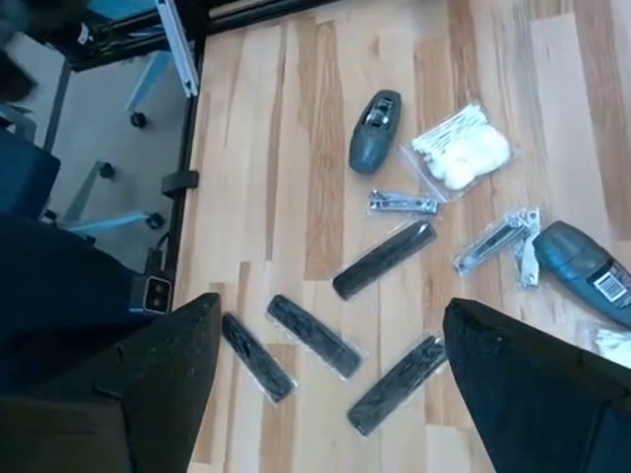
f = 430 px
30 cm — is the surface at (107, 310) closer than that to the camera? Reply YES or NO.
NO.

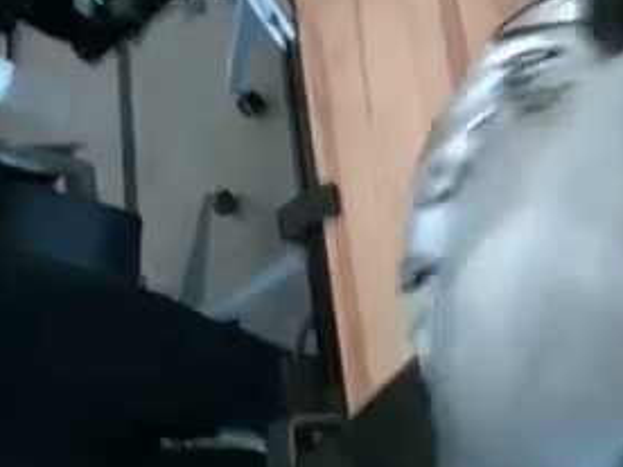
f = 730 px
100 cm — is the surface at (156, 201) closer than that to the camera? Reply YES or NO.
NO.

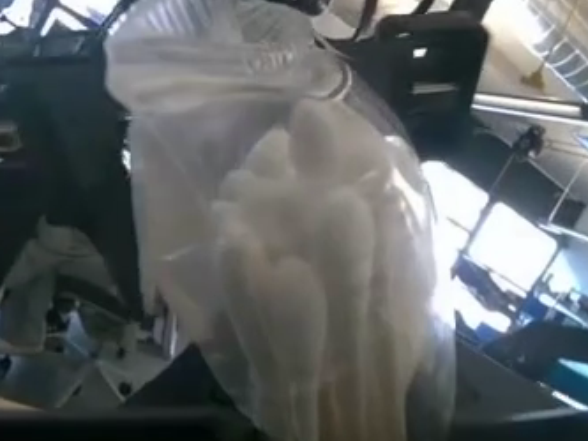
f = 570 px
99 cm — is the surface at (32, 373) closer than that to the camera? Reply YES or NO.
NO.

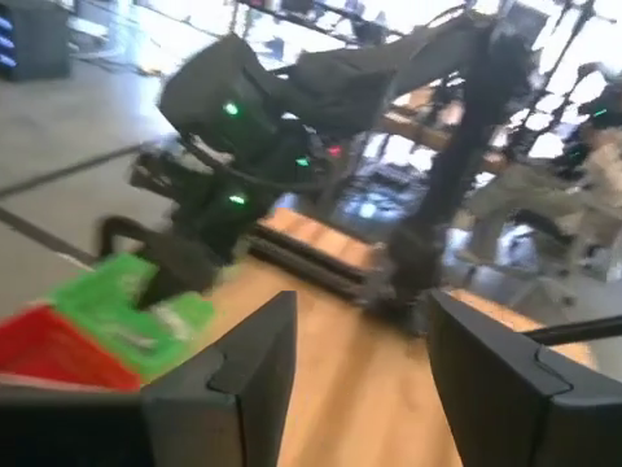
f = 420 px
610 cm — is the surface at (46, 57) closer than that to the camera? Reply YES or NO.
YES.

